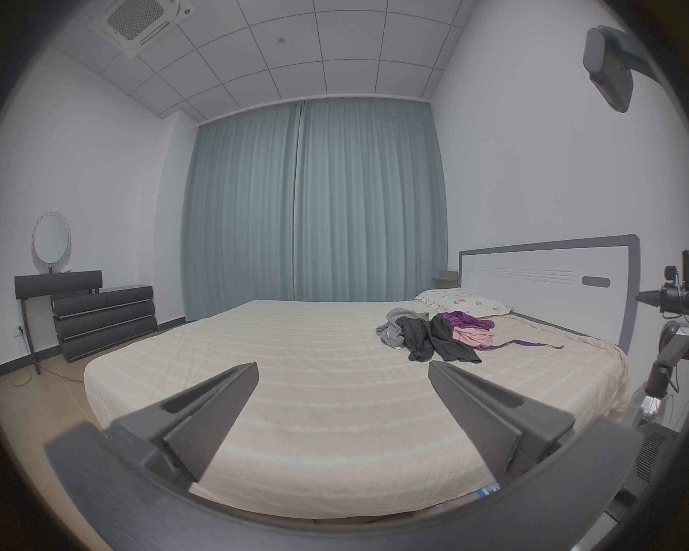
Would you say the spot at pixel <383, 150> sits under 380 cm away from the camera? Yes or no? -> yes
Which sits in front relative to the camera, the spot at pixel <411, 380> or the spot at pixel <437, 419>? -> spot at pixel <437, 419>
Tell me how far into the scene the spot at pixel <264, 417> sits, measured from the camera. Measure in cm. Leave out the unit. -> 32.4
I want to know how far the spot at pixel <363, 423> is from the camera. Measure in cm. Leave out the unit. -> 32.6
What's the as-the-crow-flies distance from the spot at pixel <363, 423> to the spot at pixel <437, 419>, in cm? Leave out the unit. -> 16.3
